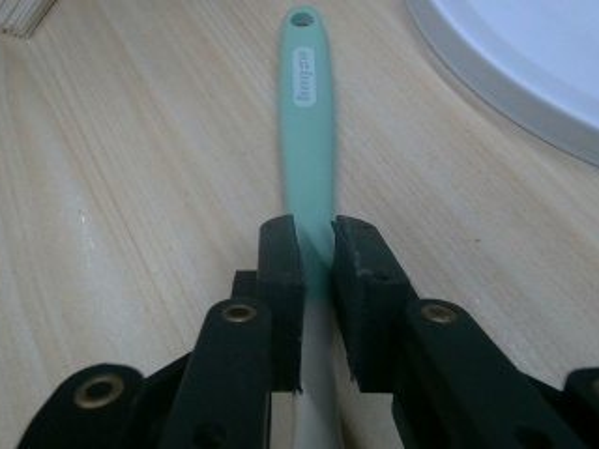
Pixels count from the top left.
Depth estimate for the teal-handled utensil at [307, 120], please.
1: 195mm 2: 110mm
2
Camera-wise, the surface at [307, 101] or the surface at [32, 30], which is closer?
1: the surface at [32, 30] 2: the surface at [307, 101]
2
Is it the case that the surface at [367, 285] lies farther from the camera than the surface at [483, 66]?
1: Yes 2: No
2
